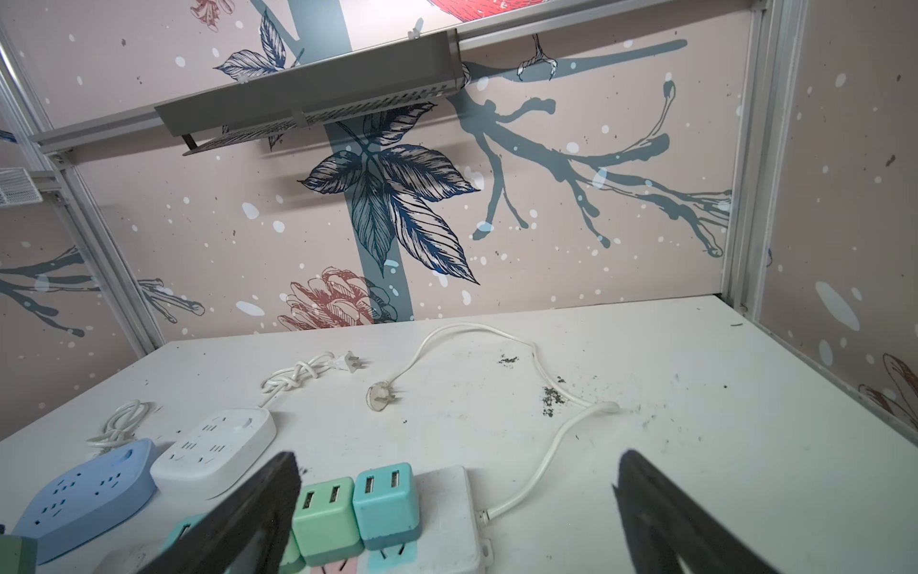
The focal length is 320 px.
Would tapping the white power strip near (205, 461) from the right move it closer to the middle of the image? no
With pixel x growing to the right, is the gripper's x-coordinate larger or smaller than the white power strip's in the camera image? larger
To stretch a string straight from the camera to one object, which needs the longer string, the white power strip or the teal plug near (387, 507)? the white power strip
If the two objects were actually the same size, which would look bigger in the image, the white power strip or the teal plug? the teal plug
